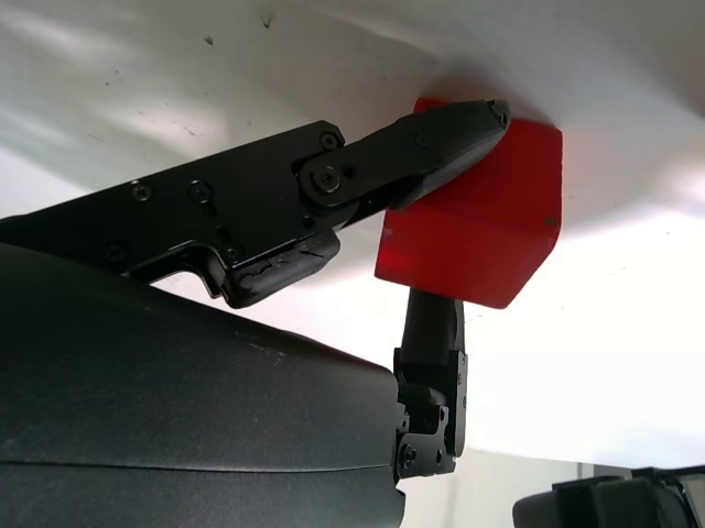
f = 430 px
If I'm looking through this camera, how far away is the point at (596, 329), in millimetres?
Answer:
240 millimetres.
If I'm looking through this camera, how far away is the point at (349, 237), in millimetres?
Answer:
228 millimetres.
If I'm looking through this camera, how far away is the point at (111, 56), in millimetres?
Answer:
167 millimetres.
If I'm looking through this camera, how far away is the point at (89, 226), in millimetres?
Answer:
71 millimetres.
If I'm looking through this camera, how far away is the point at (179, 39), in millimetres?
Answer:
150 millimetres.
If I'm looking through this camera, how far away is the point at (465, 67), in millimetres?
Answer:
130 millimetres.
